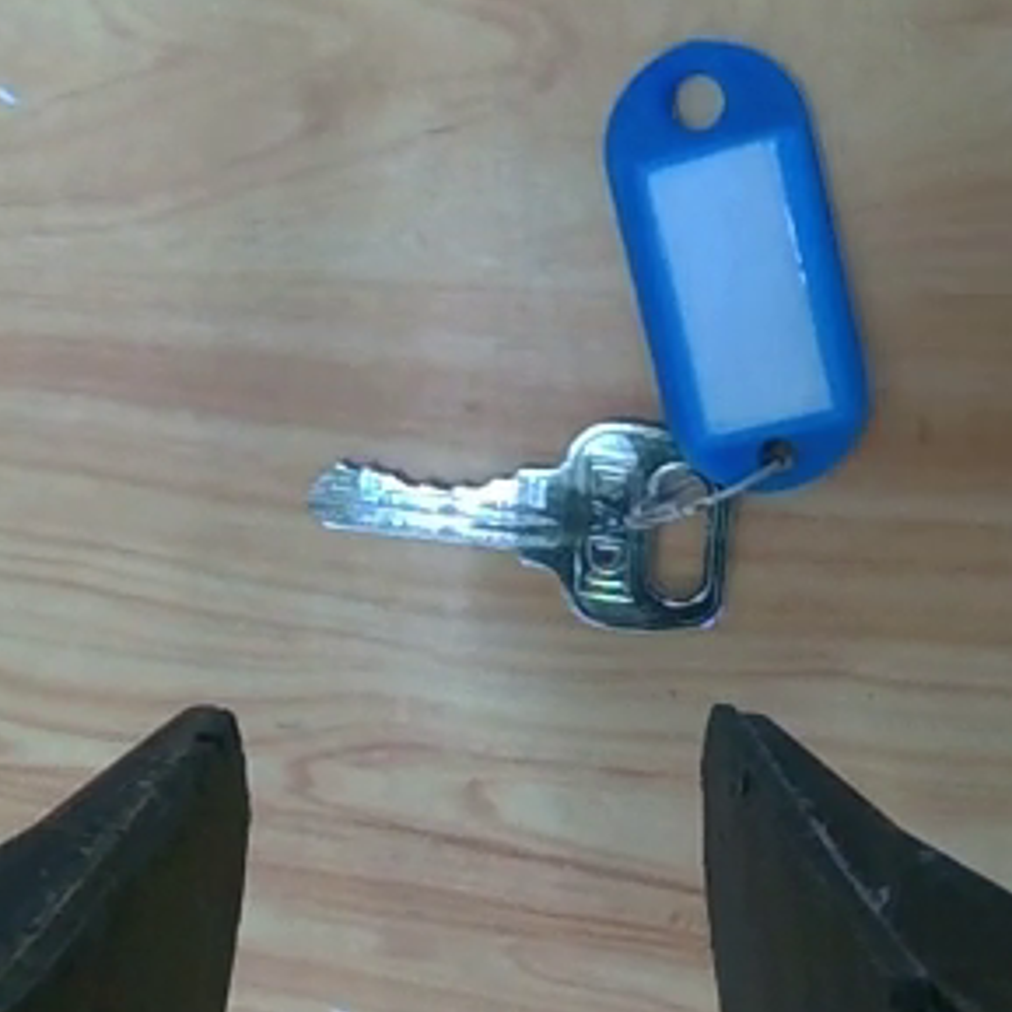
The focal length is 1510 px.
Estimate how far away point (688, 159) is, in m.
0.16
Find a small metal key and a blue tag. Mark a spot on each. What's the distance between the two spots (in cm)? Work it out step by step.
Small metal key: pixel (558, 513), depth ≈ 17.6 cm
Blue tag: pixel (712, 148), depth ≈ 15.9 cm
Difference across the image ≈ 4.1 cm
Depth difference = 17.6 - 15.9 = 1.7 cm
Distance = √(difference across the image² + depth difference²) = √(4.1² + 1.7²) = 4.4 cm
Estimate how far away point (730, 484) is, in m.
0.17
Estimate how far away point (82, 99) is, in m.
0.18
